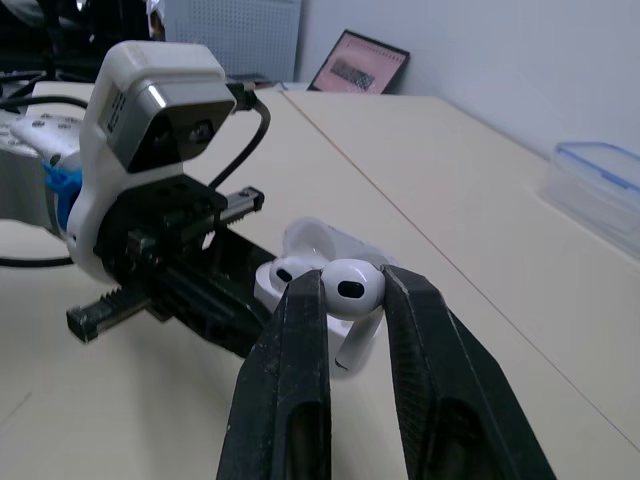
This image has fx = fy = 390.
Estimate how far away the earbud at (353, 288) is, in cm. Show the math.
True span ≈ 1.5 cm
Opposite edges: (353, 259), (353, 320)
Apparent span = 320 - 259 = 61 px
Distance = focal length · true span / apparent span = 390 · 1.5 / 61 = 9.6 cm
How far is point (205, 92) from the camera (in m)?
0.147
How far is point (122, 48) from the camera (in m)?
0.129
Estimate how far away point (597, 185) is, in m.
0.497
